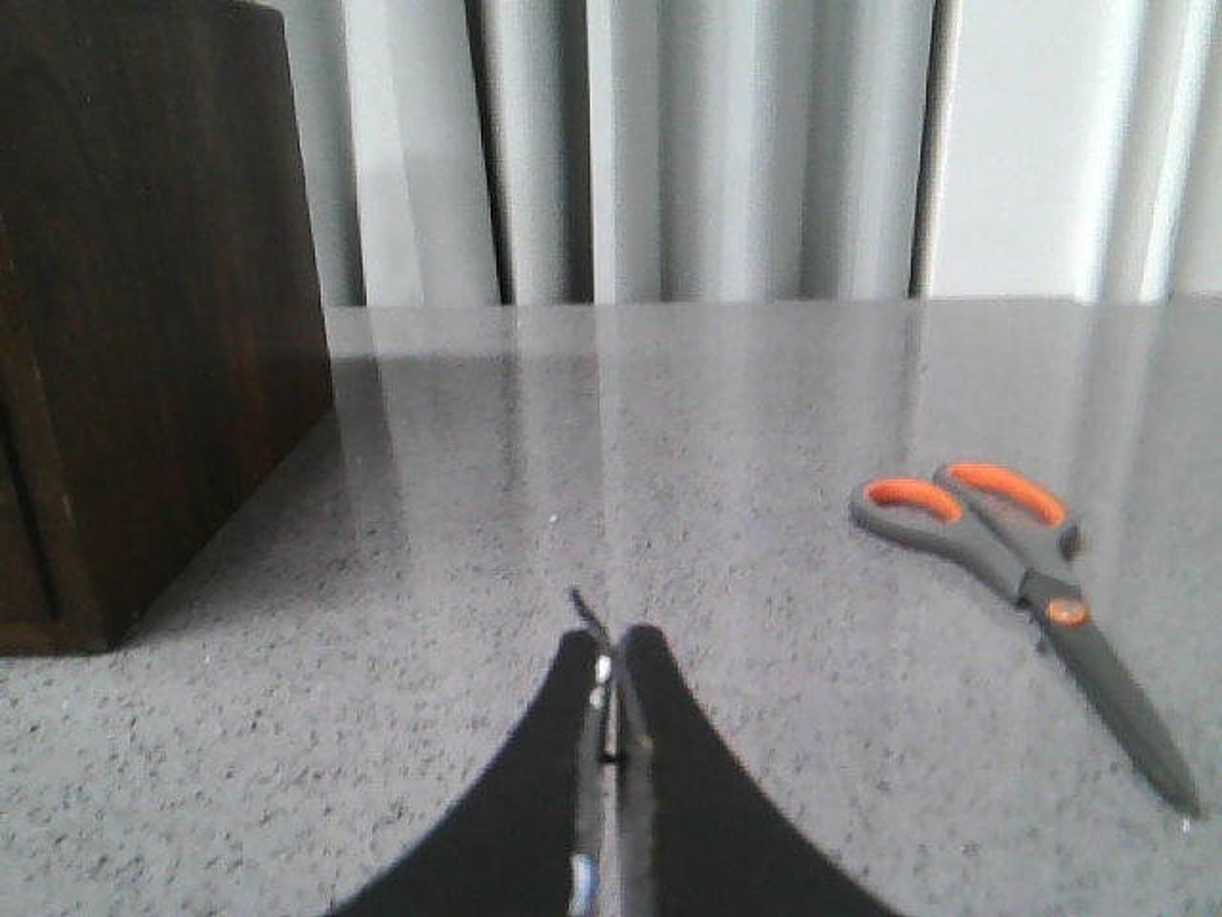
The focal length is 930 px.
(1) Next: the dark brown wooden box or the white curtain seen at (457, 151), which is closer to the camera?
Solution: The dark brown wooden box.
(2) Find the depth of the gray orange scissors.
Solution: 13.9 inches.
